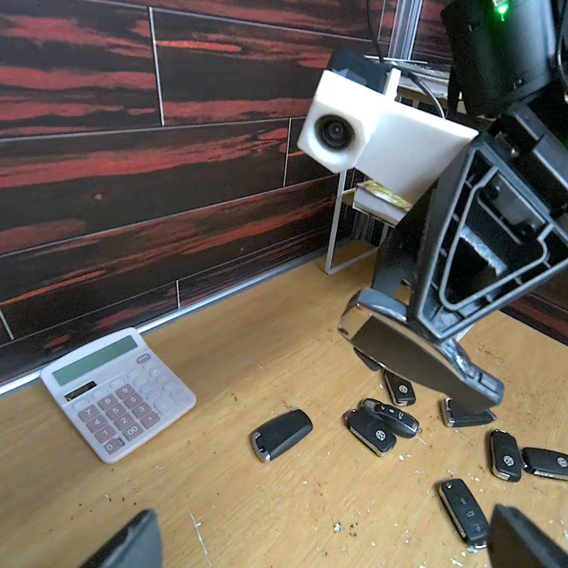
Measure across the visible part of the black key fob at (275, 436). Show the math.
Actual span ~ 7.5 cm
Opposite edges: (254, 450), (307, 416)
Apparent span = sqrt((307 - 254)**2 + (450 - 416)**2) = 63 px
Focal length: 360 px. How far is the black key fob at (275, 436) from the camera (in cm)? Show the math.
Depth = focal length * actual span / apparent span = 360 * 7.5 / 63 = 42.9 cm
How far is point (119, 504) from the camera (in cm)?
36.5
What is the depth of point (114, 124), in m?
0.425
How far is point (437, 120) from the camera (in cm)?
16.5
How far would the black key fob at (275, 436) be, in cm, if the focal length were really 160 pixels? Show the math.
Depth = focal length * actual span / apparent span = 160 * 7.5 / 63 = 19.0 cm
